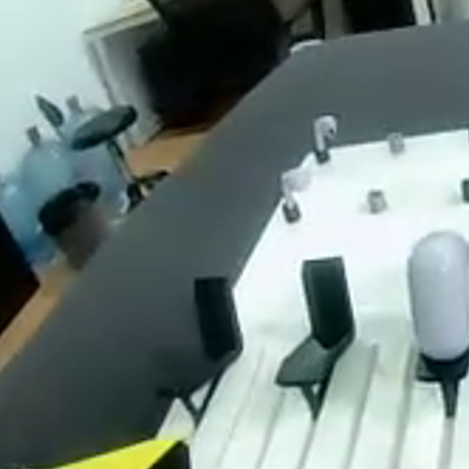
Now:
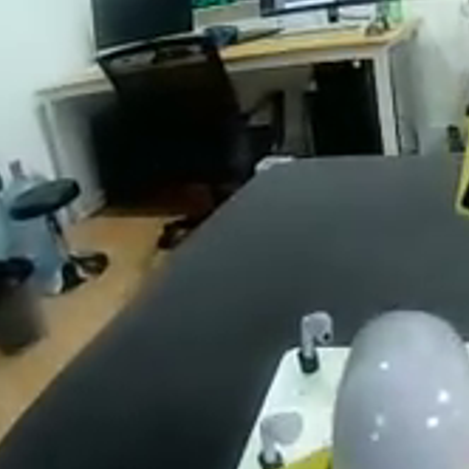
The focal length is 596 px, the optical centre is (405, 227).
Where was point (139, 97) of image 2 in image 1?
[184, 20]
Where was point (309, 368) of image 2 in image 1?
[321, 163]
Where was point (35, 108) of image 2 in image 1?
[85, 46]
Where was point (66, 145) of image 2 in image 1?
[118, 76]
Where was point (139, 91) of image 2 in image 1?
[183, 15]
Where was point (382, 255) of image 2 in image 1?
[385, 94]
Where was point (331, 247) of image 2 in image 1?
[347, 94]
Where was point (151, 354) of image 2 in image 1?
[208, 179]
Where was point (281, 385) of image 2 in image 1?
[301, 177]
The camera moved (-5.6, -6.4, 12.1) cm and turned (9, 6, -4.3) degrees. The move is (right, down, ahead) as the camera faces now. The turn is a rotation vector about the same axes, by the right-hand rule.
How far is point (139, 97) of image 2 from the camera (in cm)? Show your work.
Same point in image 1: (184, 20)
Lens distortion: too large to triangulate
Estimated depth ≈ 181.3 cm
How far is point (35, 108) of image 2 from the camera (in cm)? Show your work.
Same point in image 1: (85, 46)
Lens distortion: too large to triangulate
Estimated depth ≈ 230.8 cm
